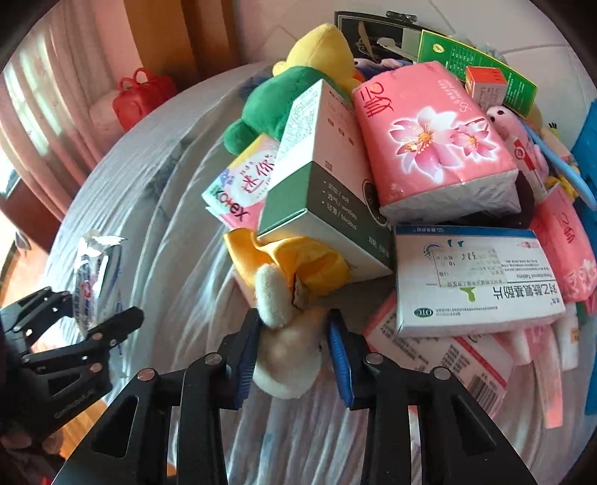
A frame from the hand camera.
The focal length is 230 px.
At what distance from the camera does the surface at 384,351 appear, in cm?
~10.3 centimetres

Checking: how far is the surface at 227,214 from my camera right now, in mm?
~168 millimetres

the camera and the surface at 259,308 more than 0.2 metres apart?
Nope

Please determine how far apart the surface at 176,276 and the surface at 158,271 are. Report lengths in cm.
~2.0 centimetres

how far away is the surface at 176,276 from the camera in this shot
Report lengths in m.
~0.182 metres

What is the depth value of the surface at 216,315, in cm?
~16.4 centimetres

